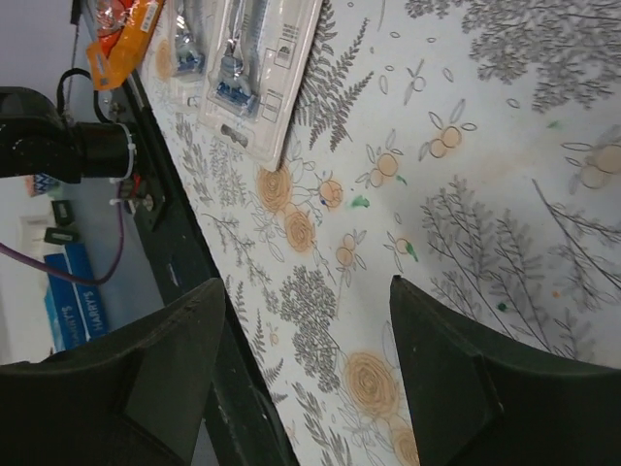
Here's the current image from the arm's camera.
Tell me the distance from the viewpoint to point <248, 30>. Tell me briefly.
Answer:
Roughly 271mm.
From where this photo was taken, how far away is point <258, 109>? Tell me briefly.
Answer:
Close to 262mm.
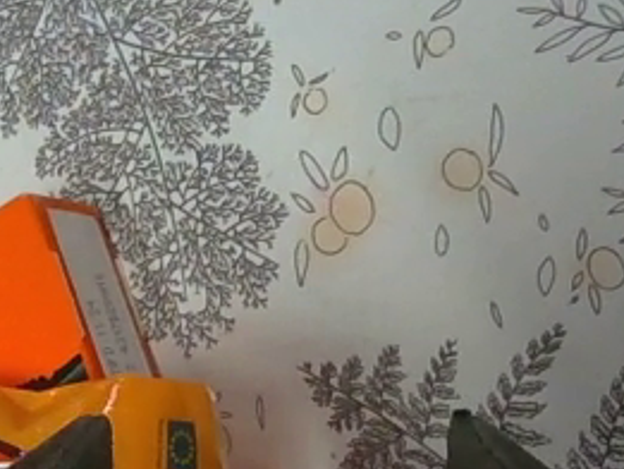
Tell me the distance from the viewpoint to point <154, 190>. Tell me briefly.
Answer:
Roughly 216mm.
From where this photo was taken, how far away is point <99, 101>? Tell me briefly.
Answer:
Close to 224mm.
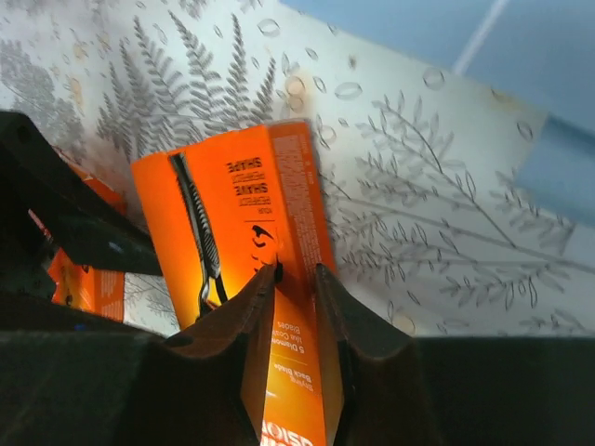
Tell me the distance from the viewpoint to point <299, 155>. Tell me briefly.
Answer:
Roughly 146mm.
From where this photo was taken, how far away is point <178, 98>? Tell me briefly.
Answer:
Close to 193mm.
